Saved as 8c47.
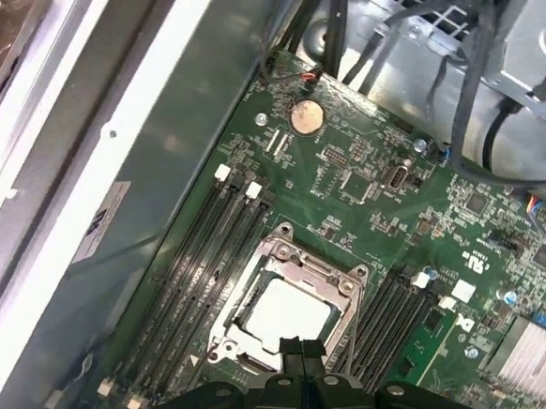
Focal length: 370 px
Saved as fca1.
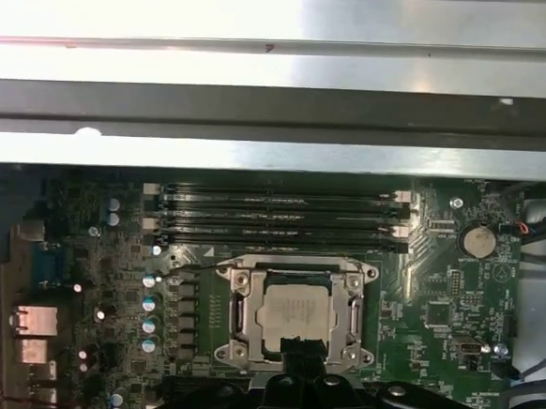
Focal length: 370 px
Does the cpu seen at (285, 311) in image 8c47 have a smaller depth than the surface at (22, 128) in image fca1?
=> No.
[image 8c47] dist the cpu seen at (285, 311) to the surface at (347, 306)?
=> 40 mm.
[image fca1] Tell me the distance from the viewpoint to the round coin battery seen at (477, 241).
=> 231 mm.
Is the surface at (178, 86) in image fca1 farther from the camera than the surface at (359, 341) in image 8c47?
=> No.
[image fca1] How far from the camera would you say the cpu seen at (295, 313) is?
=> 232 mm.
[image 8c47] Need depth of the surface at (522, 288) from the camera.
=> 243 mm.
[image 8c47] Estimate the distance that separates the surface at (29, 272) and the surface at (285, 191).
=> 166 mm.
